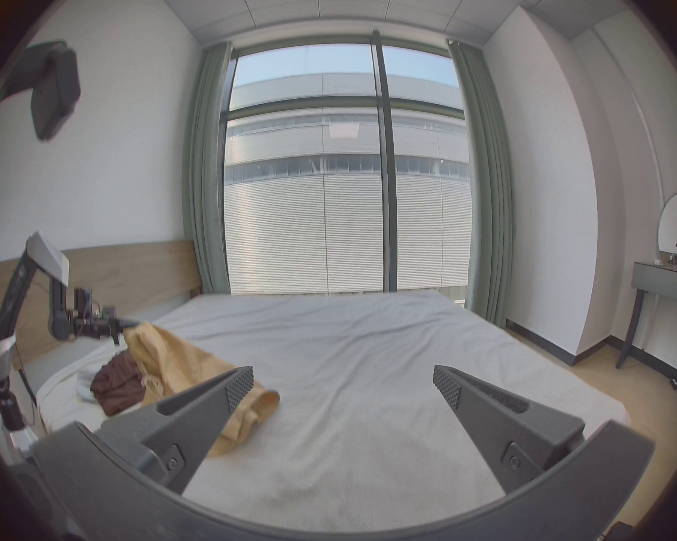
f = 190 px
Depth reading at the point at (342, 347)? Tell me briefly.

Around 73 cm.

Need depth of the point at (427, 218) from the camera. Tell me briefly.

Roughly 144 cm from the viewpoint.

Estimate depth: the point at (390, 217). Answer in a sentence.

It's roughly 141 cm from the lens.

